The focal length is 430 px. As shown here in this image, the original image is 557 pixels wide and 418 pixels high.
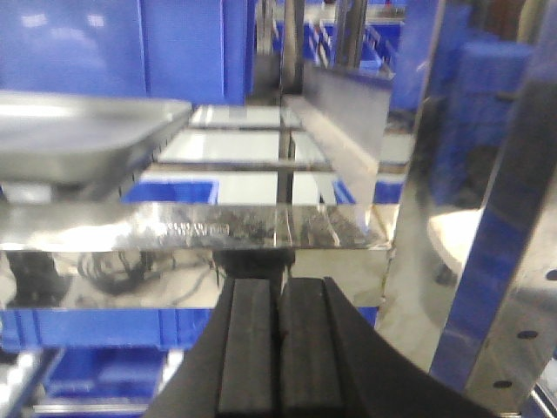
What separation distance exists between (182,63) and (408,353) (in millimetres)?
442

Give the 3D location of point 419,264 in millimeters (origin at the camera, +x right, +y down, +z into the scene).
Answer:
(83, 41, 257)

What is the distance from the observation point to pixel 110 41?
21.48 inches

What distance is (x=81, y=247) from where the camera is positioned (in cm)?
26.5

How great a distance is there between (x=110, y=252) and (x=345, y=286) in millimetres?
143

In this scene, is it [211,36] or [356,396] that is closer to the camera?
[356,396]

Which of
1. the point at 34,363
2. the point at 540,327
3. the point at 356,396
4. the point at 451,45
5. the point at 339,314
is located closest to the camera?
the point at 356,396

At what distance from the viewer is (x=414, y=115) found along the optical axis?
0.707 feet

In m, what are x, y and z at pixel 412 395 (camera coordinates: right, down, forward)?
(0.021, 0.032, 0.068)

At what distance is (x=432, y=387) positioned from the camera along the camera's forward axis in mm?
71

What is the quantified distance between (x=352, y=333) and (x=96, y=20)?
1.860ft

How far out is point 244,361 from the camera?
0.263 feet

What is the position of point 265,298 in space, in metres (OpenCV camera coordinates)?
(-0.004, 0.024, 0.102)

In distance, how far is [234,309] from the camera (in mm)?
98

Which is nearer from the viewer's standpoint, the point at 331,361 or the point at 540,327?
the point at 331,361

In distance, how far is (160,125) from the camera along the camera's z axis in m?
0.41

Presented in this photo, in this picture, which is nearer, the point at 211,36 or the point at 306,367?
the point at 306,367

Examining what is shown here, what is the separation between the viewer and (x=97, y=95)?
564 mm

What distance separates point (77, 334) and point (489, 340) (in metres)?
0.65

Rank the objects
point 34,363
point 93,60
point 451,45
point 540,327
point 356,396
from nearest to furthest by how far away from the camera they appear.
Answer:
point 356,396 → point 451,45 → point 540,327 → point 93,60 → point 34,363

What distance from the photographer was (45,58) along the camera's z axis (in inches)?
21.43

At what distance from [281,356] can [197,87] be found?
0.53m

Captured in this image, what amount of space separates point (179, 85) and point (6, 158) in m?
0.36
